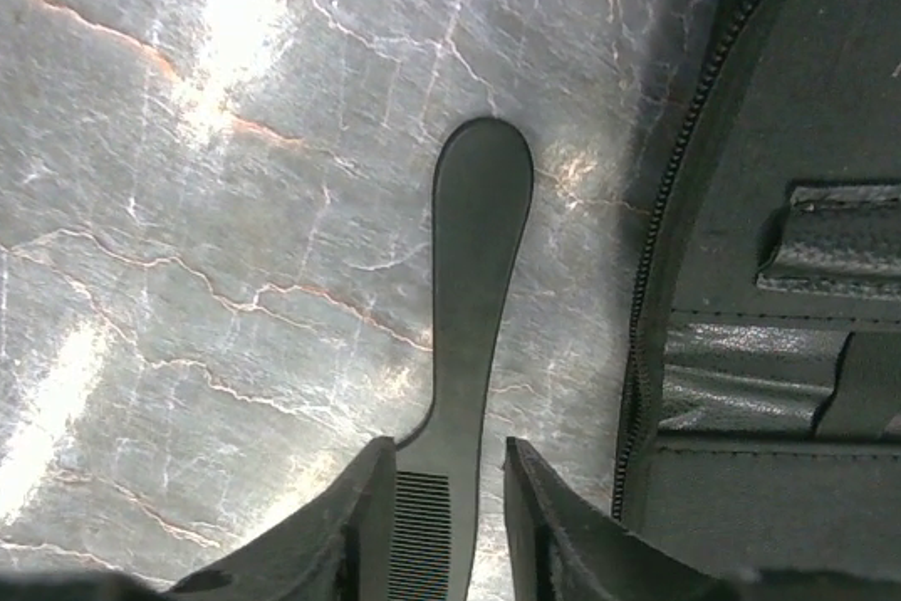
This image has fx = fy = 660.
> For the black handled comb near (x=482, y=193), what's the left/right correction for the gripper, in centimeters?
right: 0.7
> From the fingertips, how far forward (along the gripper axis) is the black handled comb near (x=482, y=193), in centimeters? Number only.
3.9
